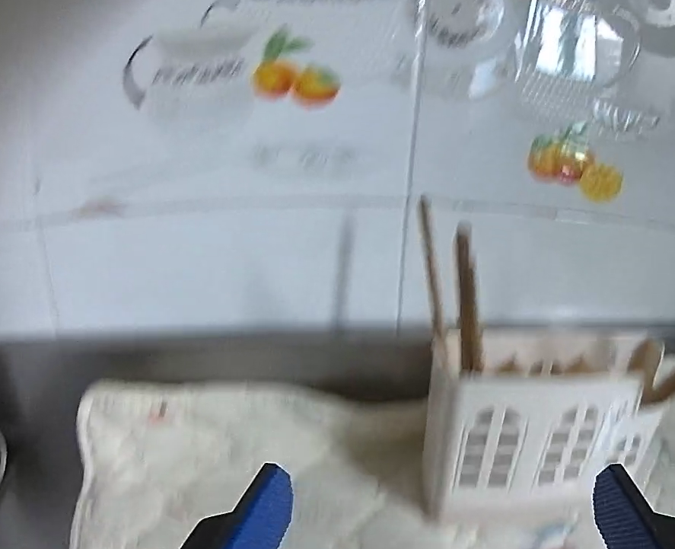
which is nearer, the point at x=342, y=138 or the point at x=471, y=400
The point at x=471, y=400 is nearer.
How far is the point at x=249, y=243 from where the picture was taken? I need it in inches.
The point at x=249, y=243 sits about 15.1 inches away.
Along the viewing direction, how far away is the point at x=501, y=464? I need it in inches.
Maybe 11.7 inches.
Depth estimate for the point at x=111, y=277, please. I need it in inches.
Maybe 15.2 inches.
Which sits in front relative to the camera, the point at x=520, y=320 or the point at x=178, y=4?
The point at x=178, y=4 is nearer the lens.
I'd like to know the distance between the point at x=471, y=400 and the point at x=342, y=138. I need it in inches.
Just about 8.6 inches.
